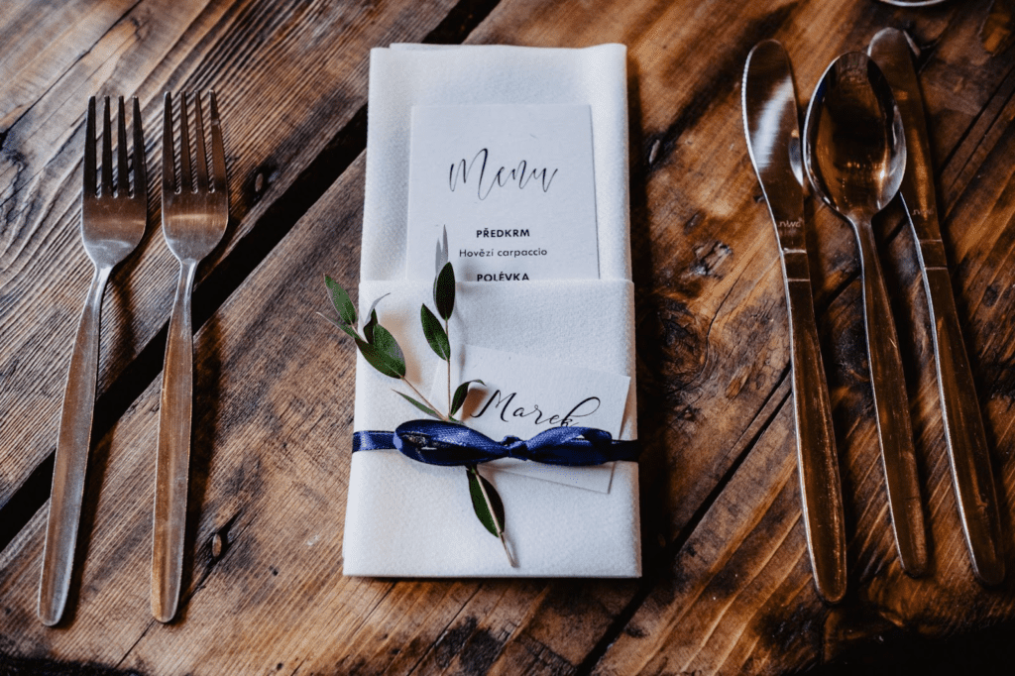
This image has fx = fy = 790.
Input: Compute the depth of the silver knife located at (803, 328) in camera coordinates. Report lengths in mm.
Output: 302 mm
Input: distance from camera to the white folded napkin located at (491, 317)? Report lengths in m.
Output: 0.293 m
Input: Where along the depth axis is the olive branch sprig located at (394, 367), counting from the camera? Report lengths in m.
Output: 0.282 m
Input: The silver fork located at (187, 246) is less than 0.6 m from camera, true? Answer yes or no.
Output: yes
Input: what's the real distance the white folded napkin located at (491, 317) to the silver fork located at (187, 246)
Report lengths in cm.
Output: 12.9 cm
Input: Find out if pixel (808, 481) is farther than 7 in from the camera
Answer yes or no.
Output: yes
